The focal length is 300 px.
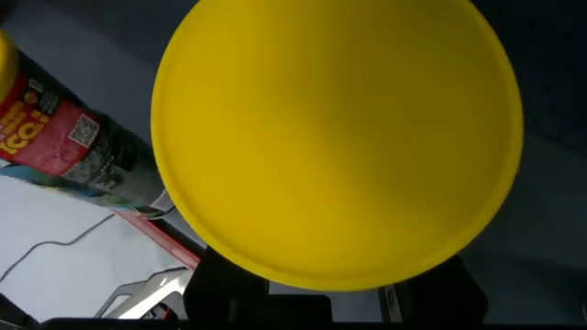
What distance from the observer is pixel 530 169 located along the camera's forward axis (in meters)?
0.314

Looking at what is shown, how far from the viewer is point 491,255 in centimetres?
28.9

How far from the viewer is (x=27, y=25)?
15.63 inches

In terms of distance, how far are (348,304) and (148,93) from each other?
12.59 inches

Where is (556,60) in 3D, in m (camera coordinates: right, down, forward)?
(0.229, -0.092, 0.263)

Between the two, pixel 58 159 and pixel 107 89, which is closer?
pixel 58 159

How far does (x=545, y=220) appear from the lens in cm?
29.8

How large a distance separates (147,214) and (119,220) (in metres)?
0.070

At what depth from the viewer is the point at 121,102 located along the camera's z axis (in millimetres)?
355

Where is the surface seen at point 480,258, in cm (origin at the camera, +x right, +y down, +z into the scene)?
(17.9, 8.9, 28.8)

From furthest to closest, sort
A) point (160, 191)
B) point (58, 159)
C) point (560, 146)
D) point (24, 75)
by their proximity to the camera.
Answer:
1. point (560, 146)
2. point (160, 191)
3. point (58, 159)
4. point (24, 75)

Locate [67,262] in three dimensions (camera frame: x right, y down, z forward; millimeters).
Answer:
(-249, 107, 332)

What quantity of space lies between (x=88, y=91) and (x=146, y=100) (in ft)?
0.248

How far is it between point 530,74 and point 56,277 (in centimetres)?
52.7

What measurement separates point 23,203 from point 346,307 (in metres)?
0.384

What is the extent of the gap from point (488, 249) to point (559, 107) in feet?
0.510

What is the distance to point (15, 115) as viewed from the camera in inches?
5.28

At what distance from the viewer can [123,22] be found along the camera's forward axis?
39.1 centimetres

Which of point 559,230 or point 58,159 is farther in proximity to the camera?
point 559,230

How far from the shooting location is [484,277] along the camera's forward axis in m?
0.283

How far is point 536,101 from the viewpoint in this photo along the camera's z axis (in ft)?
0.983

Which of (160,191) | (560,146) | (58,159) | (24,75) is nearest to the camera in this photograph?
(24,75)
